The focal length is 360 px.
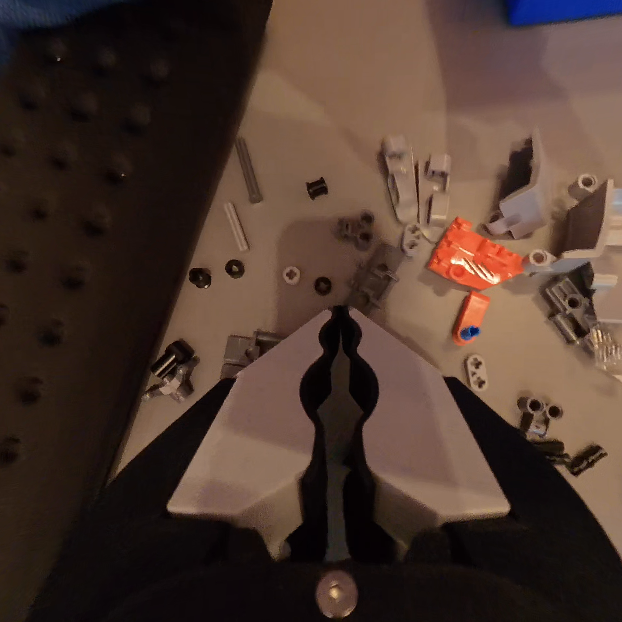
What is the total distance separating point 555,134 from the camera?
0.169 meters

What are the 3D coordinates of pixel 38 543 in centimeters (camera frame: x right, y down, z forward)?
(-9.6, 8.4, 13.0)

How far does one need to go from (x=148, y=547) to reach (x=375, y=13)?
23.3cm

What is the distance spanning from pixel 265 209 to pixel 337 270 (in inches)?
1.72

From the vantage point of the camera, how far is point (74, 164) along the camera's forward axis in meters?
0.158

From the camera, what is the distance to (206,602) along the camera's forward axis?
4.6 cm

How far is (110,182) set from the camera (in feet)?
0.510

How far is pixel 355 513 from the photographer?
0.138m

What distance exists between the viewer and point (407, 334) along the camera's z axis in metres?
0.153

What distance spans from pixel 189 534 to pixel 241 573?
14mm

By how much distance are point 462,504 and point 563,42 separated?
225 mm

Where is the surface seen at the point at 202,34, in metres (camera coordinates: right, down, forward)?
(-0.044, -0.114, 0.168)

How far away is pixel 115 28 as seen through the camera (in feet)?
0.562

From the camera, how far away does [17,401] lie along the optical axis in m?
0.139

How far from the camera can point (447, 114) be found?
0.575 ft

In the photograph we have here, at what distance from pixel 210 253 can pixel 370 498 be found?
0.424ft

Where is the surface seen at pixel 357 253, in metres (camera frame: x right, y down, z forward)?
(0.022, -0.024, 0.163)
